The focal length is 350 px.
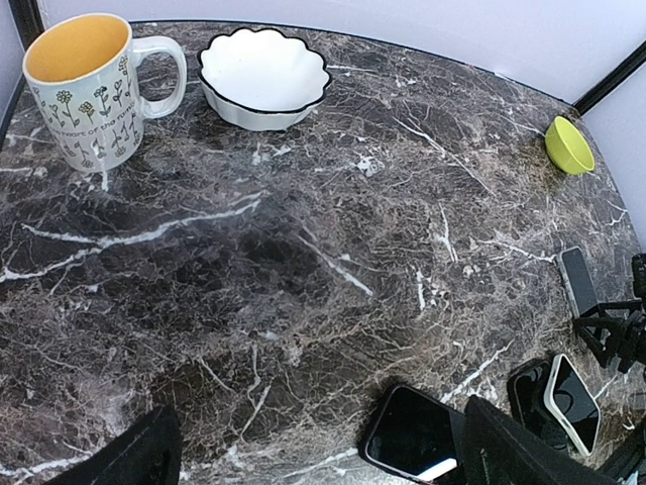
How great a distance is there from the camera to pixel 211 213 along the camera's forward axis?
0.293m

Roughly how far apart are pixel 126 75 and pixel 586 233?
664mm

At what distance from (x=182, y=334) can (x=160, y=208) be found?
110mm

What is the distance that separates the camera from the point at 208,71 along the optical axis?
1.029 feet

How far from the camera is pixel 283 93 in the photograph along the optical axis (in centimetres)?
35.7

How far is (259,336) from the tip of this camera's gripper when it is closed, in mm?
181

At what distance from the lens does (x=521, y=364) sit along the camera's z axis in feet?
1.076

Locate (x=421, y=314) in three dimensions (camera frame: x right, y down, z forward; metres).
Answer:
(0.101, 0.067, 0.314)

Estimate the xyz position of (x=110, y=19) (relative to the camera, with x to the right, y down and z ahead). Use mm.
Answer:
(-161, -176, 200)

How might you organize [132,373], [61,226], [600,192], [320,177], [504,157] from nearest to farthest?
[132,373]
[61,226]
[320,177]
[504,157]
[600,192]

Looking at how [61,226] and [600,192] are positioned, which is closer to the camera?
[61,226]

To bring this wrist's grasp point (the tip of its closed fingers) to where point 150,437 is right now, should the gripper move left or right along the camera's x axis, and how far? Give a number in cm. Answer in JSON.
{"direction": "left", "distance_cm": 4.5}

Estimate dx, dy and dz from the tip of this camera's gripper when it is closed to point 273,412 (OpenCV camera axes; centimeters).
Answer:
(-3.5, 7.7, 15.4)

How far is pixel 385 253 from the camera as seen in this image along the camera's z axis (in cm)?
32.8

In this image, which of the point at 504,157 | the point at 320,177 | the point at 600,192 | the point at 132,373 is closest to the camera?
the point at 132,373

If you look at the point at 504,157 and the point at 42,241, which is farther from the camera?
the point at 504,157

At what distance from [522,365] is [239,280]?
12.57 inches

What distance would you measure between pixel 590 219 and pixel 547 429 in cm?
39.7

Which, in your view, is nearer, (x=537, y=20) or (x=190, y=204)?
(x=190, y=204)

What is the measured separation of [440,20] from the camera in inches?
18.62

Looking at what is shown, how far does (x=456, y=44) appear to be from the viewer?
52.5cm

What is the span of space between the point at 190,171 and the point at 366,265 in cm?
18.5

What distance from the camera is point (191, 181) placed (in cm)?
29.8

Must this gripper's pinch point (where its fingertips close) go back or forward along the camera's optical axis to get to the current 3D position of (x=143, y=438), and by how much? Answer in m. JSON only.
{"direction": "back", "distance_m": 0.022}

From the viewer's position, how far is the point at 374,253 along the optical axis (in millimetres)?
325

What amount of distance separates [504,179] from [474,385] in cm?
28.7

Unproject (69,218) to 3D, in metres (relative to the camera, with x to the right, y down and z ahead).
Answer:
(-0.215, -0.022, 0.251)
